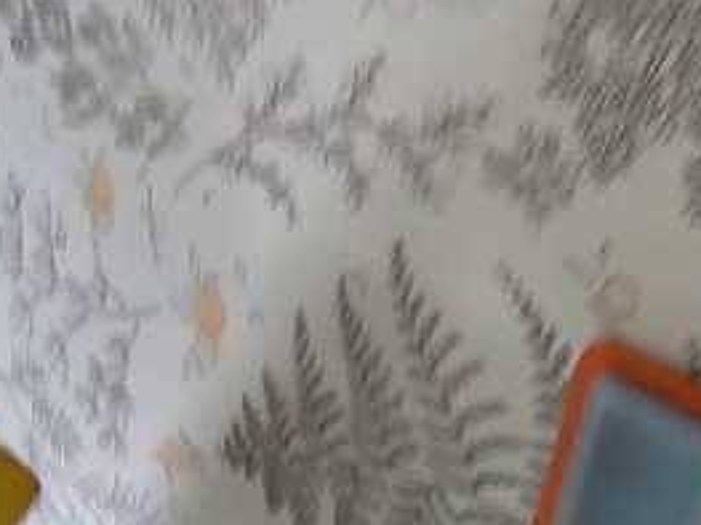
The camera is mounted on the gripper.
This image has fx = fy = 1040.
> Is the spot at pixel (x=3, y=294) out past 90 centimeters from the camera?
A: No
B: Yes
A
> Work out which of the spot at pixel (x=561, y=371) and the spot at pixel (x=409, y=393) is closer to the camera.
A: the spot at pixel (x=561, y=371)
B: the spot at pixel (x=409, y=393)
A
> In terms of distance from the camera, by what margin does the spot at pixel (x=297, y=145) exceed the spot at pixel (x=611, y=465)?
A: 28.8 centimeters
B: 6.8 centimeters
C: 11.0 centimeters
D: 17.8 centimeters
B
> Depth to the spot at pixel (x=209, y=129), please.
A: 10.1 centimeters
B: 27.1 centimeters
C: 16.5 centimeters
B
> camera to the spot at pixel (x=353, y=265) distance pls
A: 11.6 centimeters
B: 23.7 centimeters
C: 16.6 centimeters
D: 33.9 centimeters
B
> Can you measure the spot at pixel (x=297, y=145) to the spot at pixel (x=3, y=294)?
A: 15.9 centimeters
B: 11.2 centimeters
A
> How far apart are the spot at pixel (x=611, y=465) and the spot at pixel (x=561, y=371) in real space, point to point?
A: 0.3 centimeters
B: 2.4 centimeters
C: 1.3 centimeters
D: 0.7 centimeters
B
